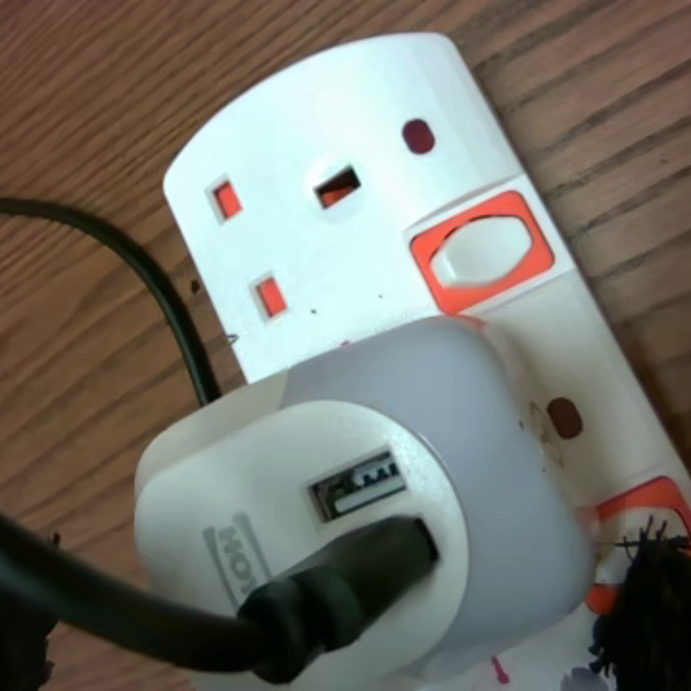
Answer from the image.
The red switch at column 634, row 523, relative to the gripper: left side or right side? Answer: right
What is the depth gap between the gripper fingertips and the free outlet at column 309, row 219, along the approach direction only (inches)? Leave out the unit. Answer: 1.8
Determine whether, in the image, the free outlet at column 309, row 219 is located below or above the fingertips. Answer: above
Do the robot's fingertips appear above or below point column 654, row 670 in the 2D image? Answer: above
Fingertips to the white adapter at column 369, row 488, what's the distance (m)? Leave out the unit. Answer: 0.022
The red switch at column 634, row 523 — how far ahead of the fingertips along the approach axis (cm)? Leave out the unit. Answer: 0.8
